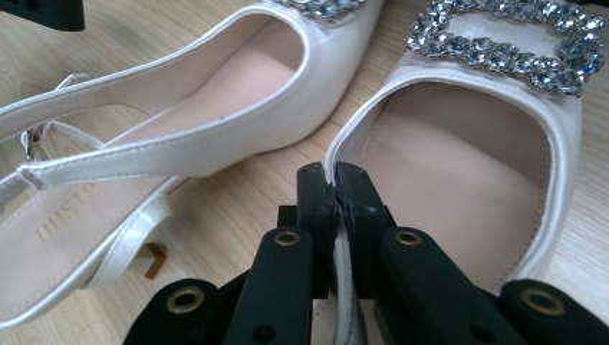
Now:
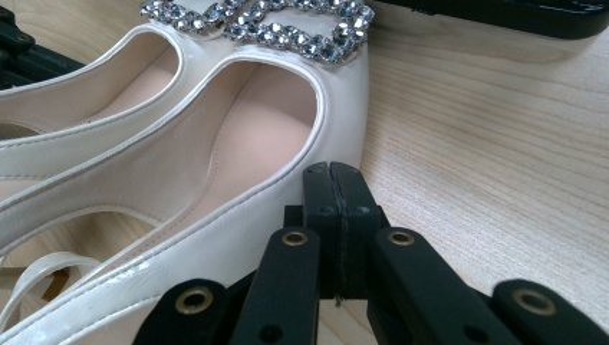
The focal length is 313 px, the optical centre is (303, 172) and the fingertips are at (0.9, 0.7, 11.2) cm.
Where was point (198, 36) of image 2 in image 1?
[325, 23]
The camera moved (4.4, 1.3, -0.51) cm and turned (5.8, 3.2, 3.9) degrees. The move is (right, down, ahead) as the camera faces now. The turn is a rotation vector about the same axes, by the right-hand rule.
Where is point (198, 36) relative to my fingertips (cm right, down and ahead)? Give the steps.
Same point in image 1: (325, 23)
Lens distortion: small
With the camera's turn undone = (325, 23) rotated by (-5.8, -3.2, -3.9) degrees = (298, 60)
Parallax in x = 298 - 198 = 100 px
Pixels from centre = 298 - 303 = -5 px
Depth = (focal length * move right - pixels from centre * move ahead) / parallax = (313 * 4.4 - (-5) * (-0.51)) / 100 = (1377.2 - 2.55) / 100 = 1374.65 / 100 = 13.7 cm
Right of the camera = (x - centre x) * depth / focal length = (198 - 303) * 13.7 / 313 = -4.6 cm
Down from the camera = (y - centre y) * depth / focal length = (36 - 172) * 13.7 / 313 = -6.0 cm
Offset = (right, down, depth) - fingertips = (-4.6, -6.0, 13.7) - (0.9, 0.7, 11.2) = (-5.5, -6.7, 2.5) cm
Between the fingers? no
